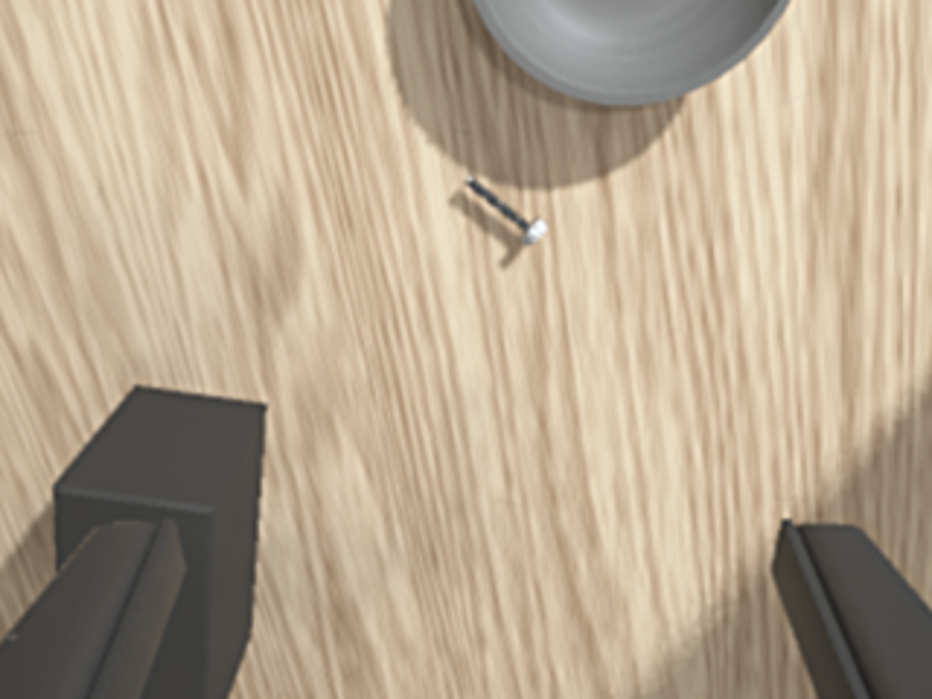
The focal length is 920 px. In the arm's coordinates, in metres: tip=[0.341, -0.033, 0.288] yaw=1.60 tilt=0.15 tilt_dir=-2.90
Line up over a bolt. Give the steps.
Bolt: pixel (508, 211)
Spot straight below the gripper: (495, 138)
Gap right in the image ≈ 0.003 m
Gap up in the image ≈ -0.022 m
Image right, in the arm's axes = (cos(yaw), sin(yaw)) = (cos(1.60), sin(1.60)) = (-0.029, 1.000)
Image up, in the arm's axes = (-sin(yaw), cos(yaw)) = (-1.000, -0.029)
Move = gap right · image right + gap up · image up = 0.003 · (-0.029, 1.000) + (-0.022) · (-1.000, -0.029) = (0.022, 0.004) m
New position = tip + move = (0.341, -0.033) + (0.022, 0.004) = (0.363, -0.029) m
Length of the move = √(0.022² + 0.004²) = 0.022 m
Lined up to begin with (within 0.02 m)? 0.022 ≥ 0.02, so no
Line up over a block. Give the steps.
Block: pixel (219, 531)
Spot straight below the gripper: (495, 138)
Gap right in the image ≈ -0.085 m
Gap up in the image ≈ -0.110 m
Image right, in the arm's axes = (cos(yaw), sin(yaw)) = (cos(1.60), sin(1.60)) = (-0.029, 1.000)
Image up, in the arm's axes = (-sin(yaw), cos(yaw)) = (-1.000, -0.029)
Move = gap right · image right + gap up · image up = -0.085 · (-0.029, 1.000) + (-0.110) · (-1.000, -0.029) = (0.112, -0.082) m
New position = tip + move = (0.341, -0.033) + (0.112, -0.082) = (0.453, -0.115) m
Length of the move = √(0.112² + (-0.082)²) = 0.139 m
Lined up to begin with (within 0.02 m)? 0.139 ≥ 0.02, so no
